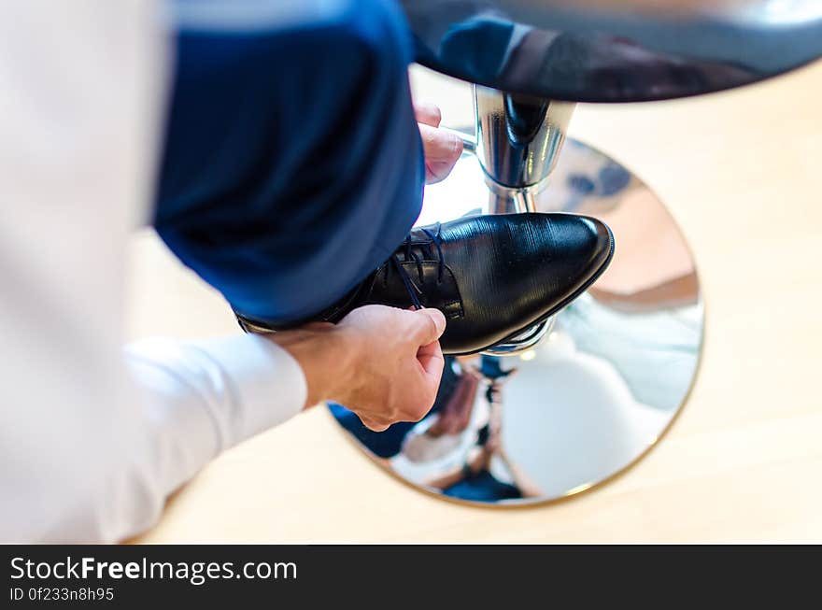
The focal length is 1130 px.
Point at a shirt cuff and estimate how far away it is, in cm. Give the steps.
Pixel: (257, 382)
Opposite edges: (230, 337), (281, 422)
Span in the image = sqrt((281 - 230)^2 + (422 - 337)^2) = 99 px
Physical span ≈ 6.8 cm
Distance from the camera = focal length * physical span / span in the image = 1130 * 6.8 / 99 = 77.6 cm
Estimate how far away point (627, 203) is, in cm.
131.4
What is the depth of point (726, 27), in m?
0.734
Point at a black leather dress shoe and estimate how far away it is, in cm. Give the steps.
Pixel: (481, 275)
Opposite edges: (240, 322), (613, 249)
Span in the image = sqrt((613 - 240)^2 + (322 - 249)^2) = 380 px
Physical span ≈ 34.0 cm
Distance from the camera = focal length * physical span / span in the image = 1130 * 34.0 / 380 = 101.1 cm
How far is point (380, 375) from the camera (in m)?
0.884
